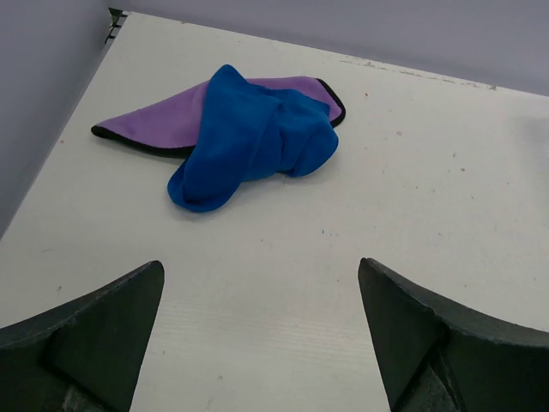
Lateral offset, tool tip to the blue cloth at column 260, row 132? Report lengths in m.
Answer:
Left 0.013 m
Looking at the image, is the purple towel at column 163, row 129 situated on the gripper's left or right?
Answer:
Left
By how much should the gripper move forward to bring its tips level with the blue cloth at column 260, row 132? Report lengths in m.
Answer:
0.237 m
